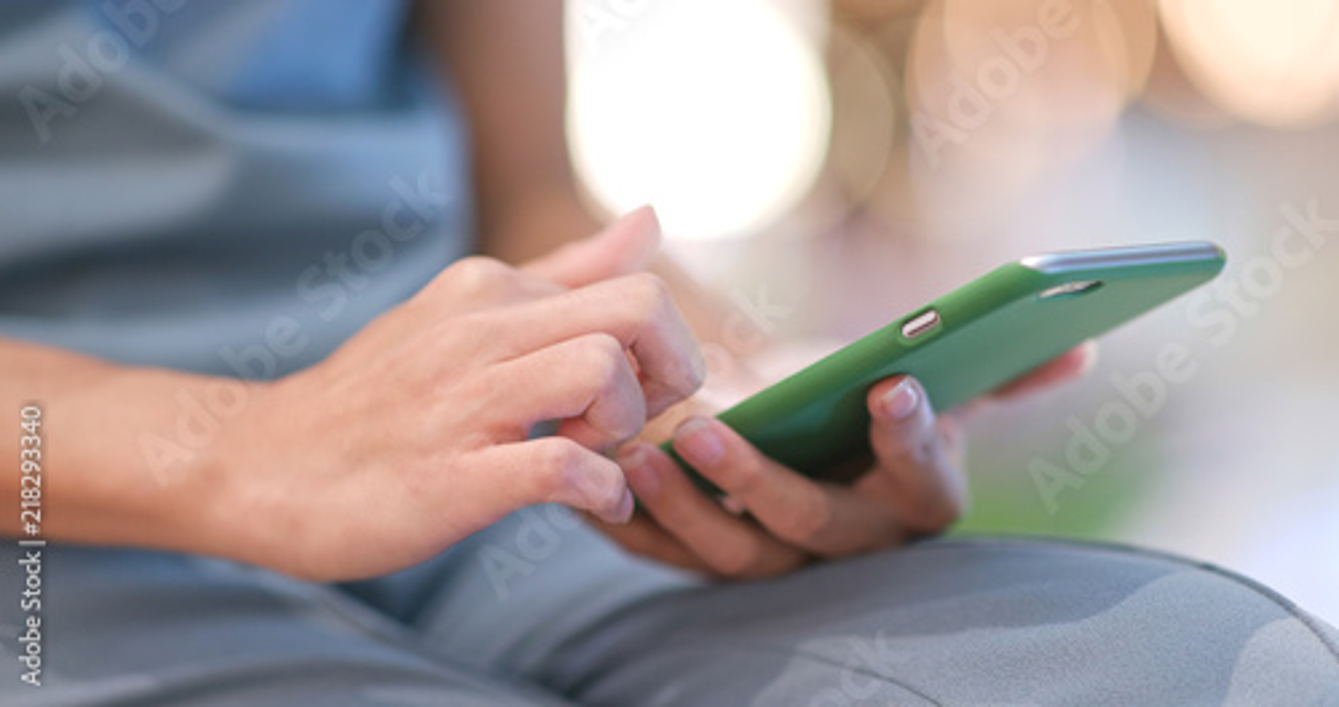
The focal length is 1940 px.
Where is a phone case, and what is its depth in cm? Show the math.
Location: (965, 346)
Edge pixels: (681, 464), (1211, 245)
Apparent span = sqrt((1211 - 681)^2 + (464 - 245)^2) = 573 px
Real span ≈ 13.0 cm
Distance from the camera = focal length * real span / apparent span = 1940 * 13.0 / 573 = 44.0 cm
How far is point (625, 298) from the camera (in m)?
0.416
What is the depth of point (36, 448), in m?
0.466
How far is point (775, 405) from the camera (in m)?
0.431
